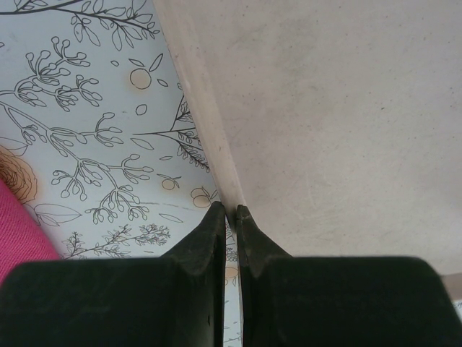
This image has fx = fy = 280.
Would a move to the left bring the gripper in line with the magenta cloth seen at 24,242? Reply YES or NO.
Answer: YES
